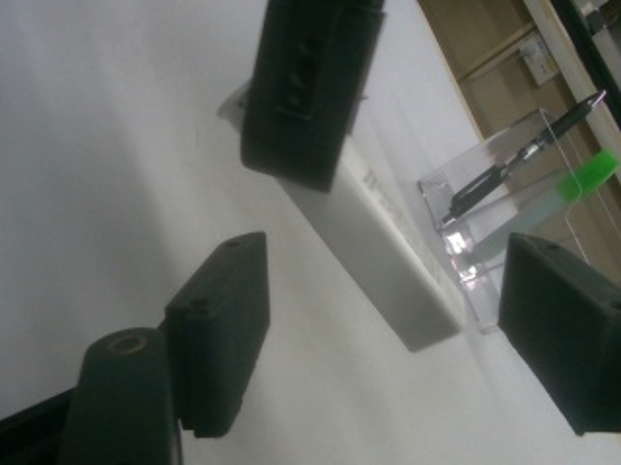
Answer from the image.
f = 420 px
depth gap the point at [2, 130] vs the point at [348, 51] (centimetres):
5.6
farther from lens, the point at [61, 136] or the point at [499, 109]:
point at [499, 109]
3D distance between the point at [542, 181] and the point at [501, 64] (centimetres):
161.2
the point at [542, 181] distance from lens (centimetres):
26.0
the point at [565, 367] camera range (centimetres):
7.4
